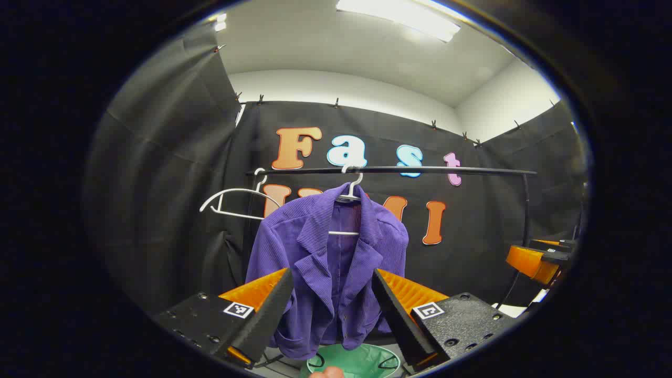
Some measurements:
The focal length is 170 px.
Taking the spot at pixel <237, 267> as the closer one, how much farther is the spot at pixel <319, 132>? (in cm) Round it. -> 24 cm
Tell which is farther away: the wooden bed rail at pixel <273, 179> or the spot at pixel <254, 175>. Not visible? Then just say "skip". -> skip
I'm checking: the black rail at pixel <399, 170> further than 80 cm from the camera? Yes or no? Not visible? Then just say "skip". -> no
Depth reading at the spot at pixel <397, 187>? (in cm) Round it. -> 91 cm
